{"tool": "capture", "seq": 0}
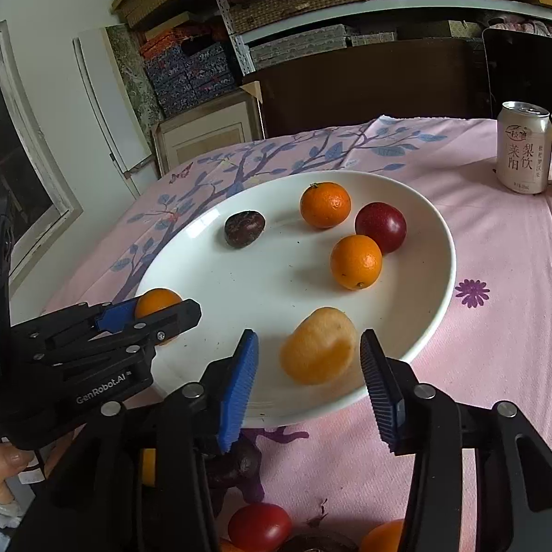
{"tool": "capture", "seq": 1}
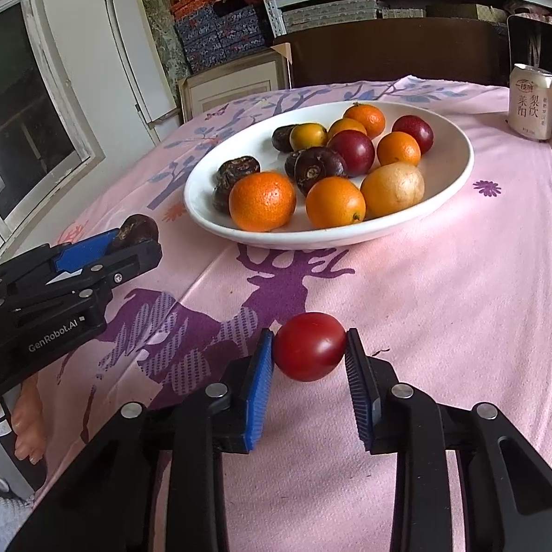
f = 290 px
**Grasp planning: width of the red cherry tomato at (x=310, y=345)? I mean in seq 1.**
Approximately 3.2 cm.

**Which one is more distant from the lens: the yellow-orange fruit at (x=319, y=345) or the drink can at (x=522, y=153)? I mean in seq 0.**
The drink can.

